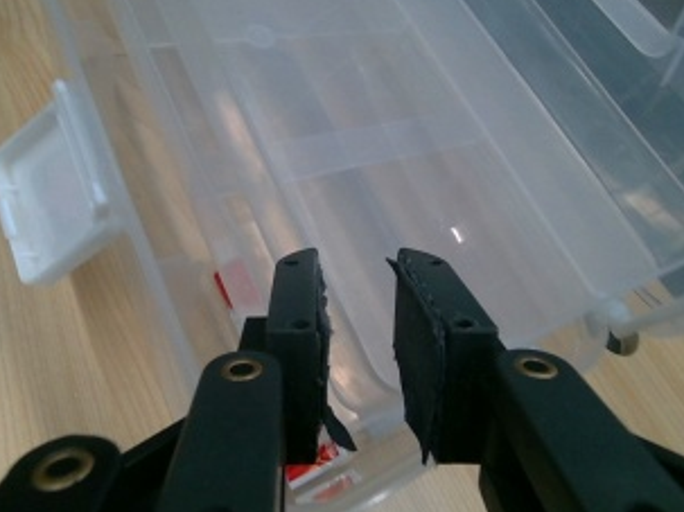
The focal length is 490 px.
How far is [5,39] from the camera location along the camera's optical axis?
0.307m

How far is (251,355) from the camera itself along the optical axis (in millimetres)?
72

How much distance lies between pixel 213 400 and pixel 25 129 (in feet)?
0.652

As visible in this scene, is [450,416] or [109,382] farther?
[109,382]

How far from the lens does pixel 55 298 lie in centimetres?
24.2

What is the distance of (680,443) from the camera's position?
13.73 inches

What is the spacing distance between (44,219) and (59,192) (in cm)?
1.3

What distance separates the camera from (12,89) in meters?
0.291

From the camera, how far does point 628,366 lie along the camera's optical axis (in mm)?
367

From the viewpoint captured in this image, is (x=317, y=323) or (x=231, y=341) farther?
(x=231, y=341)

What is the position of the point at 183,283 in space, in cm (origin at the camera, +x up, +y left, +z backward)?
(-1.5, 8.9, -27.1)

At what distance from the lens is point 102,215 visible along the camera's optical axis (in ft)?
0.579

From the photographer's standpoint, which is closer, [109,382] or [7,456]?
[7,456]

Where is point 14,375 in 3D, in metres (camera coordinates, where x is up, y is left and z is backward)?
(-0.056, 0.152, -0.220)

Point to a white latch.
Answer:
(48,206)

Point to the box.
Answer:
(371, 129)

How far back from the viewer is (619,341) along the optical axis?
1.233 feet

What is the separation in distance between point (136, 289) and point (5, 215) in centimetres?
7.7

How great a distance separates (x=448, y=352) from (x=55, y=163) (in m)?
0.192
